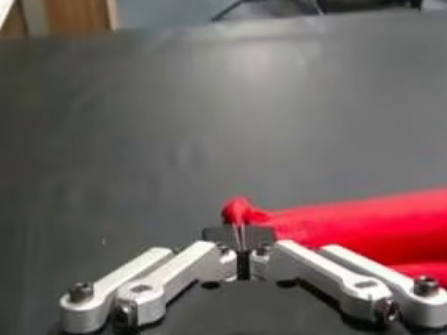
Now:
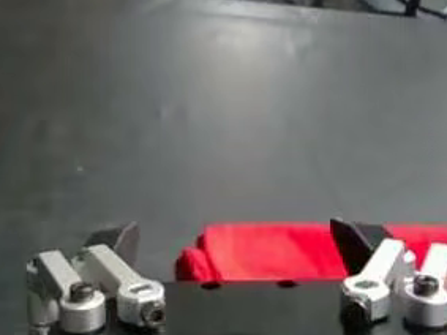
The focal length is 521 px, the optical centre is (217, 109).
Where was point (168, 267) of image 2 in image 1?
hidden
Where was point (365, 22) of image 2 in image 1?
[372, 24]
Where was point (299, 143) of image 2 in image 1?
[324, 167]
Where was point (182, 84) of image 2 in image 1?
[196, 123]
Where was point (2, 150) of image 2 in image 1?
[24, 226]
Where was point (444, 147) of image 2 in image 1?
out of view
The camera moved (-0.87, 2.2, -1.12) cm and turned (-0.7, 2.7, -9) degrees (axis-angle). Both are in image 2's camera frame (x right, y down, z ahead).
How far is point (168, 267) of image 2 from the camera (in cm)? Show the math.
Match in image 1: hidden, so can't triangulate
Depth by eye ~ 28.1 cm
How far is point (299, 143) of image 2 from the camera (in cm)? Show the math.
Match in image 1: (324, 167)
Lens distortion: small
Without the rotation = (324, 167) rotated by (0.7, -2.7, 9) degrees = (289, 174)
Disparity in y = 174 - 143 = 31 px
Pixels from centre = 174 - 109 = 65 px
Depth = (focal length * move down - pixels from centre * move ahead) / disparity = (521 * 2.2 - 65 * (-1.12)) / 31 = (1146.2 - (-72.8)) / 31 = 1219 / 31 = 39.3 cm
